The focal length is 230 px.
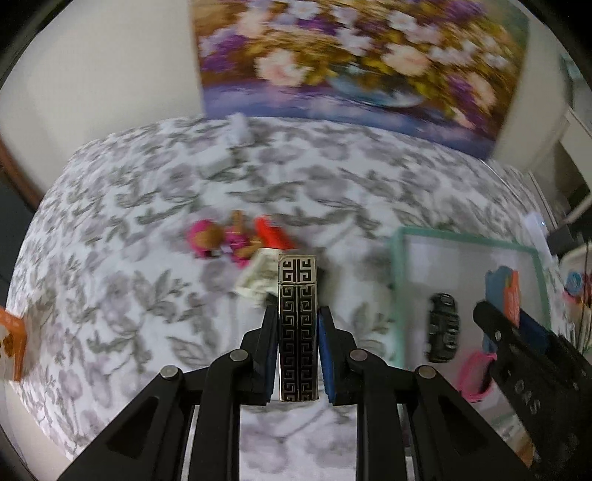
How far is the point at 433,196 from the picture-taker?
0.905ft

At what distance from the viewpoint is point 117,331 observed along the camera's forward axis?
19.4 centimetres

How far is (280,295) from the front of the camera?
0.377ft

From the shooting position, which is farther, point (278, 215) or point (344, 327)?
point (278, 215)

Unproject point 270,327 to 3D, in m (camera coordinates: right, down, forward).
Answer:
(-0.011, 0.033, 0.098)

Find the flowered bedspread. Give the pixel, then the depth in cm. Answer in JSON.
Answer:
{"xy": [122, 266], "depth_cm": 22.7}

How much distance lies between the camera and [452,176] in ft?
0.978

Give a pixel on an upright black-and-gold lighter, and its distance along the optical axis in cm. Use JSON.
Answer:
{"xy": [298, 329], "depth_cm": 11.1}

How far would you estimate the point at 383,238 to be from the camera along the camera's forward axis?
246mm

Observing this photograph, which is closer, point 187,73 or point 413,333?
point 413,333

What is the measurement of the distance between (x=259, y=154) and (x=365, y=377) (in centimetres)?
31.5

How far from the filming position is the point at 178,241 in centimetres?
24.4

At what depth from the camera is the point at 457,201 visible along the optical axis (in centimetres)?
27.4

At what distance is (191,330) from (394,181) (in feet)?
1.027

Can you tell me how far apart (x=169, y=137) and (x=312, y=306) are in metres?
0.420

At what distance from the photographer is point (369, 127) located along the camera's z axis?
1.126 ft

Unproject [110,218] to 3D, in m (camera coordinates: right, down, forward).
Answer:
(-0.287, -0.055, 0.264)

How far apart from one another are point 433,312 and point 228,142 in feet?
1.205

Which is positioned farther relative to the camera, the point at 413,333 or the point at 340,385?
the point at 413,333
